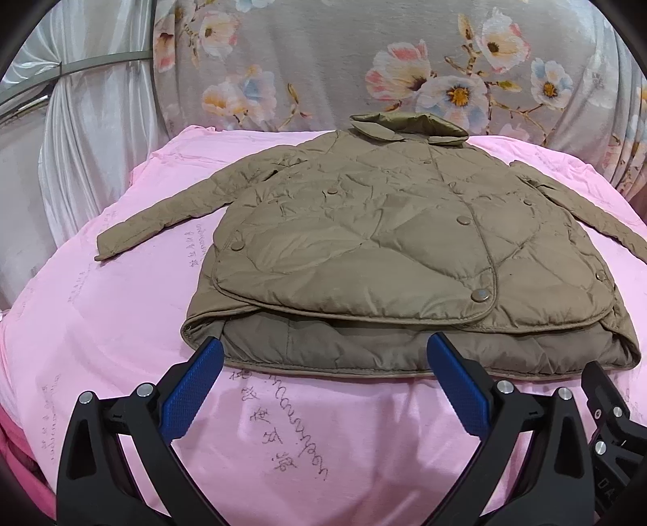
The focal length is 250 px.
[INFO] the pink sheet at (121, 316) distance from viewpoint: 7.4 inches
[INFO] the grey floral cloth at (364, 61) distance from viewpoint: 18.9 inches
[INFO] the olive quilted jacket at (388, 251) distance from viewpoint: 7.2 inches
